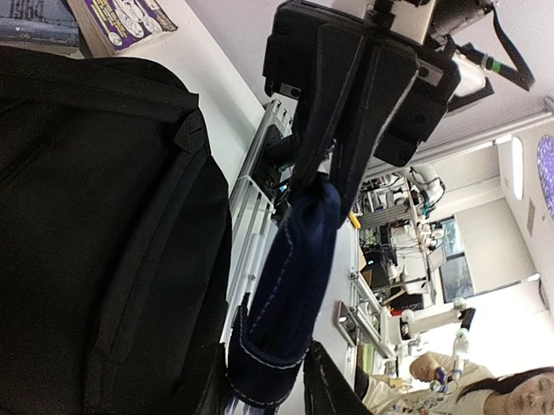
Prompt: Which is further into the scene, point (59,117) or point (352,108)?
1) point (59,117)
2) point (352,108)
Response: 1

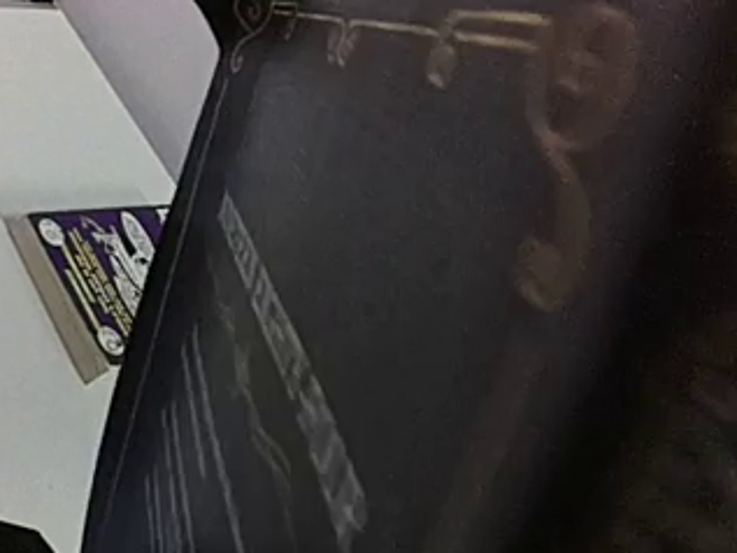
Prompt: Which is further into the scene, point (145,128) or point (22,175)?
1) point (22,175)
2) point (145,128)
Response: 2

